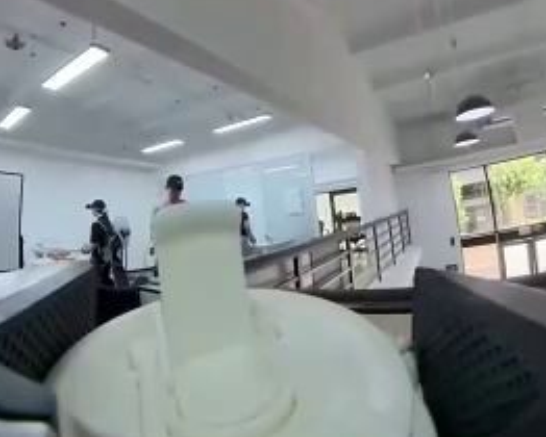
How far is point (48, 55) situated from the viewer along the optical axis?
3.445 meters

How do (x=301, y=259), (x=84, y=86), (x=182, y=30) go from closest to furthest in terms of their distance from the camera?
(x=182, y=30) → (x=301, y=259) → (x=84, y=86)

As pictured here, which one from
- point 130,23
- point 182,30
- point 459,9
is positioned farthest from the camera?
point 459,9

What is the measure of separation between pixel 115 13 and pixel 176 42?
383mm

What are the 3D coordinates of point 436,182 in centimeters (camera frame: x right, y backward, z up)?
(367.5, -671.9, 67.0)

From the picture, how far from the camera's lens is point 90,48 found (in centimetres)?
233.7

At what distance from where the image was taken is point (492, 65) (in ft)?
15.618

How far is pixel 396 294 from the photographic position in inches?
33.67

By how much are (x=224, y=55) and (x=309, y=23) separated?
75.26 inches

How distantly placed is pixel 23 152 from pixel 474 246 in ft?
31.761

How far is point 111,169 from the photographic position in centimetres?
667.9

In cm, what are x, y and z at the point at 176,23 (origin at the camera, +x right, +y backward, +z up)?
(-50.2, -134.9, 97.5)

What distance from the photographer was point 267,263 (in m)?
2.249

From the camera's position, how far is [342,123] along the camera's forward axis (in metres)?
3.716

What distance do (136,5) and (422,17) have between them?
4234mm

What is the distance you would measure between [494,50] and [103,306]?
634.3 cm

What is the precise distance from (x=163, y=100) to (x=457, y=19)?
536.3cm

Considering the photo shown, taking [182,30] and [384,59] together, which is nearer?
[182,30]

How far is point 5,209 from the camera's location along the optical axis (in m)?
2.401

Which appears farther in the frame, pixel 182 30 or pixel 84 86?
pixel 84 86

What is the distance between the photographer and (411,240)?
704.2 cm

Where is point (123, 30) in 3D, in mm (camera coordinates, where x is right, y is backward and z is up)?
(-740, -1246, 887)

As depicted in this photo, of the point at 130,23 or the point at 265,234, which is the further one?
the point at 265,234
